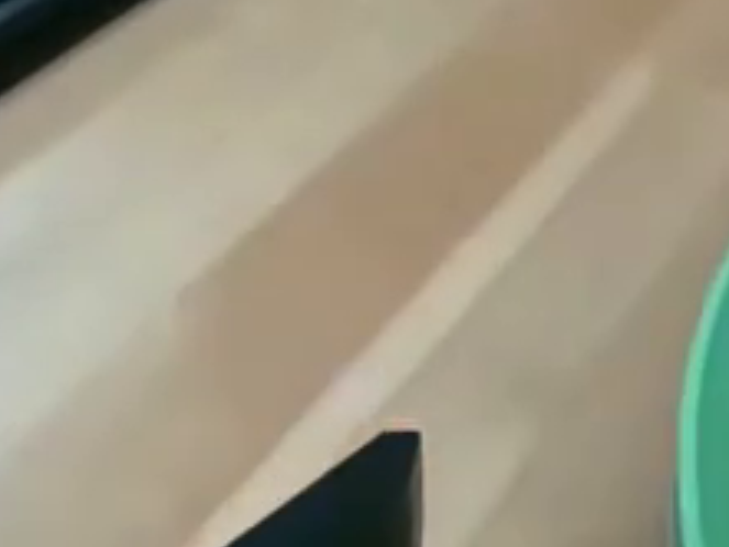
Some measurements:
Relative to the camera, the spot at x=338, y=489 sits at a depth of 9.0 cm.
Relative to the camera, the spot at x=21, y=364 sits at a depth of 24.2 cm.
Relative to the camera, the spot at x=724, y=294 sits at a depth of 18.7 cm.
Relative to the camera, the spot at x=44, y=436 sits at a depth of 22.8 cm.
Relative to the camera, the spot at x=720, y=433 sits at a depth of 17.3 cm.
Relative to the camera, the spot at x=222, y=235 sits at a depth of 26.5 cm.
